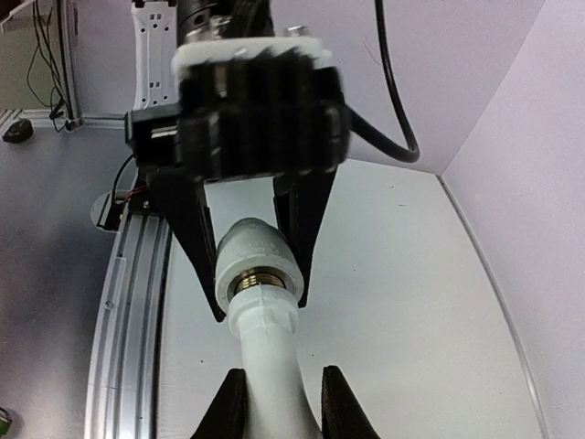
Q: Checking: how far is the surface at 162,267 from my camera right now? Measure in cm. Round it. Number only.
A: 48
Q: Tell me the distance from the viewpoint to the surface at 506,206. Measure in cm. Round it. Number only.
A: 66
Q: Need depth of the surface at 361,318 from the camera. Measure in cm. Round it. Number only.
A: 51
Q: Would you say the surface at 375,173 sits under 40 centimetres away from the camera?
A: No
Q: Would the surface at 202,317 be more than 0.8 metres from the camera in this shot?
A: No
